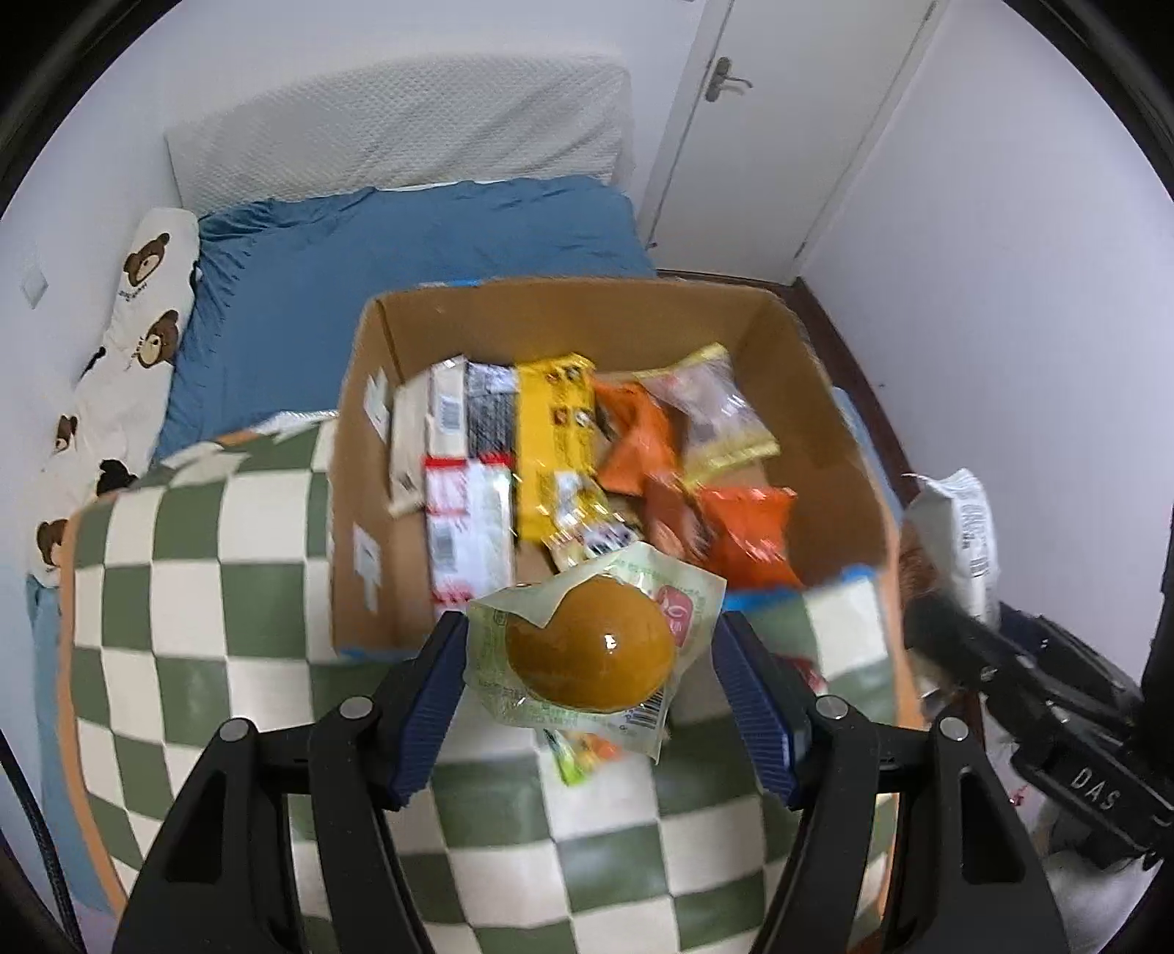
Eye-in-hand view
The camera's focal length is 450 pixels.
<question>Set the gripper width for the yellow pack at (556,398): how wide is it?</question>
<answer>56 mm.</answer>
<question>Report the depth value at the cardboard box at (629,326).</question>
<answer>358 mm.</answer>
